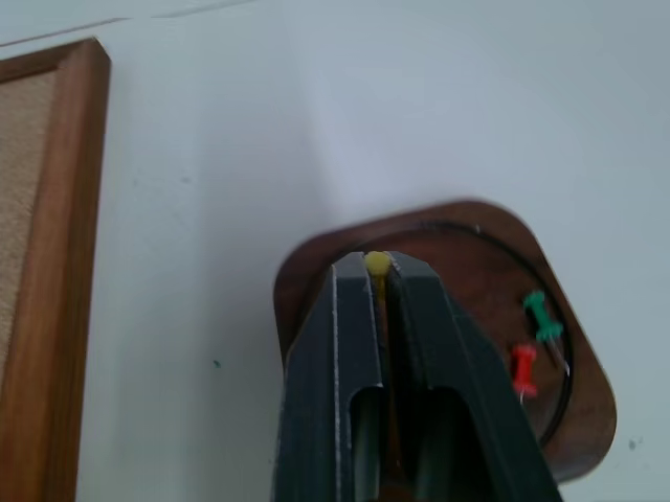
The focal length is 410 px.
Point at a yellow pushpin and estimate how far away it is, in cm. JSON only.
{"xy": [376, 261], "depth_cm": 9.1}
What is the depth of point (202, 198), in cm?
18.5
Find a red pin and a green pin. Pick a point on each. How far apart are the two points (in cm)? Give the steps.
Red pin: pixel (522, 369), depth ≈ 13.0 cm
Green pin: pixel (539, 313), depth ≈ 13.8 cm
Gap in the image plane ≈ 1.9 cm
Depth gap = 13.8 − 13.0 = 0.8 cm
Total distance = √(gap in the image plane² + depth gap²) = √(1.9² + 0.8²) = 2.1 cm
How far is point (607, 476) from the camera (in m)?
0.118
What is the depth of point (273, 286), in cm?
16.1
